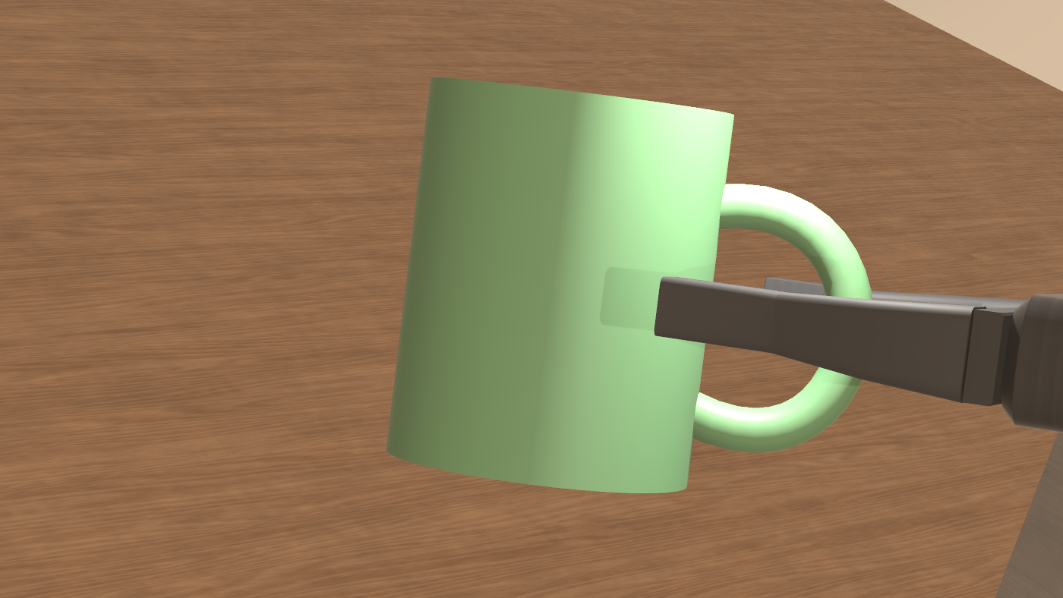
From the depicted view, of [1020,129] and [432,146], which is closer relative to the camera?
[432,146]

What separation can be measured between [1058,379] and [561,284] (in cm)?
11.4

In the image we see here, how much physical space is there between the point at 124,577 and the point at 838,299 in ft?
6.808

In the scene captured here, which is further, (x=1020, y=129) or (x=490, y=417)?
(x=1020, y=129)

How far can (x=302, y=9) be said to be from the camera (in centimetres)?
440.1

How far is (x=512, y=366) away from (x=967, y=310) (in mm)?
108

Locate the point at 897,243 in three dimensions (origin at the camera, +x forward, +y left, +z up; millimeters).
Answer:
(4115, -563, 85)

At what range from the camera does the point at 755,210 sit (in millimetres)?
589

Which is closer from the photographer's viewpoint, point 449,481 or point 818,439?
point 449,481

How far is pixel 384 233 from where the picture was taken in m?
3.555

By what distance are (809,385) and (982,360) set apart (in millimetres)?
97

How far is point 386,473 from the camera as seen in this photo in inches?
113.75

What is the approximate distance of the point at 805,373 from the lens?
3.502 m

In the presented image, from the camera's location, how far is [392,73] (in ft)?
13.814

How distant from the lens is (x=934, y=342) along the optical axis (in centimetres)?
50.2

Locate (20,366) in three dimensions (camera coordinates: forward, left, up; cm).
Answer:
(288.4, 55.0, -7.3)

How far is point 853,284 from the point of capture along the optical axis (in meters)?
0.589
